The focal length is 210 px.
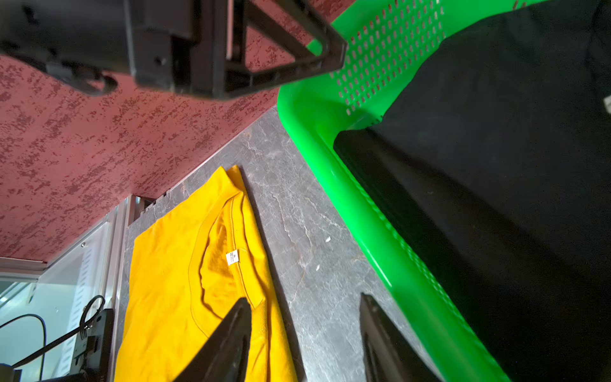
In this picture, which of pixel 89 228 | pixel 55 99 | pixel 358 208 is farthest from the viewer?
pixel 89 228

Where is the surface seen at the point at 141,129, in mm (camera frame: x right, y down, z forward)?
(-287, -97, 384)

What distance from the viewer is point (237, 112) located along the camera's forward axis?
42.7 centimetres

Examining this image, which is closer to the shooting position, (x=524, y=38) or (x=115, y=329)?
(x=524, y=38)

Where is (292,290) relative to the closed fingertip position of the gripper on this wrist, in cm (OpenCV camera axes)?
(-1.0, 5.1, 13.2)

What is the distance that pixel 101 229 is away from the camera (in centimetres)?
46.4

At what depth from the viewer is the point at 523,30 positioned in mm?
194

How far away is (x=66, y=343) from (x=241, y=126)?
0.460 meters

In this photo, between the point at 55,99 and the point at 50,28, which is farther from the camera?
the point at 55,99

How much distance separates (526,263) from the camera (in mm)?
139

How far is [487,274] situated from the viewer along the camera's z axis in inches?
5.68

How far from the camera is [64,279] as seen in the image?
17.78 inches

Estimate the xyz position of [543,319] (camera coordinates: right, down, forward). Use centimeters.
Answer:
(14.2, 7.2, 12.5)

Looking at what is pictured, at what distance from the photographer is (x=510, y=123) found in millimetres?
174

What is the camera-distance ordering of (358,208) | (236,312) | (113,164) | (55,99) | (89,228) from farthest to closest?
(89,228) > (113,164) > (55,99) > (358,208) > (236,312)

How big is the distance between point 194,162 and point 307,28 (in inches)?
16.67

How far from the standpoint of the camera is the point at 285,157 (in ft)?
1.010

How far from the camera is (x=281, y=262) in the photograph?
246 mm

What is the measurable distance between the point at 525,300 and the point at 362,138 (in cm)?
16.6

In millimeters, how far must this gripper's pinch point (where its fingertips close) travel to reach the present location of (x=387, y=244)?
50

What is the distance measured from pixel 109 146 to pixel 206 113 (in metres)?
0.177

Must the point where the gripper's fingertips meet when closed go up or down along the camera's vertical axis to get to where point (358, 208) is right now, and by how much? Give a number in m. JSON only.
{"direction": "up", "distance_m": 0.040}

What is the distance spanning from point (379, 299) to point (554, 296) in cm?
10.7

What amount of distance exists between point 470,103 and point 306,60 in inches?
6.28

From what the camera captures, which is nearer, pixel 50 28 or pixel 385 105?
pixel 50 28

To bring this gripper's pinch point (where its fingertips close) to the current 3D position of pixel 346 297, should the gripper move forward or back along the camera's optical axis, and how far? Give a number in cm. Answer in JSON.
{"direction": "forward", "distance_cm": 10.6}

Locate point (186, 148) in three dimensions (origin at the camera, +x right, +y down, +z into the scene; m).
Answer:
(-0.238, -0.076, 0.443)
